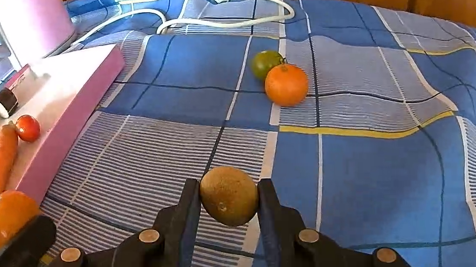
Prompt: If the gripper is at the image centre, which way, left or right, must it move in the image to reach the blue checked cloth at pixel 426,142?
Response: right

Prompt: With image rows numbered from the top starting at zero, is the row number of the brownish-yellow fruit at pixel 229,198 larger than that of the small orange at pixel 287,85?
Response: yes

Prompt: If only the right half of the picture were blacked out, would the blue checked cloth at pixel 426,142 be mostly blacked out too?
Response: yes

